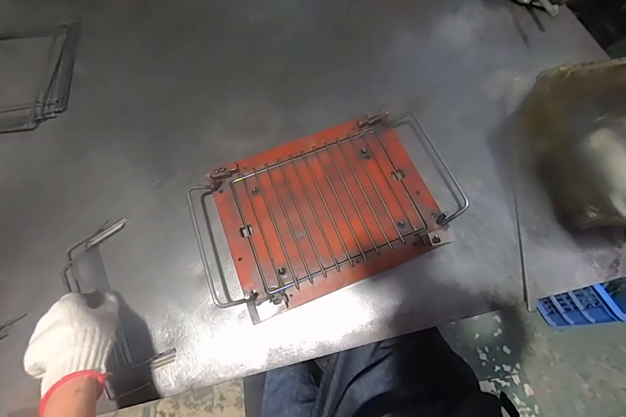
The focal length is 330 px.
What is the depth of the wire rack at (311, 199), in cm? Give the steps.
Endpoints: (199, 256), (449, 169)
True size ≈ 38.8 cm
Size in pixels = √((449 - 199)² + (256 - 169)²) = 265 px
Depth = focal length × true size / size in pixels = 330 × 38.8 / 265 = 48.3 cm
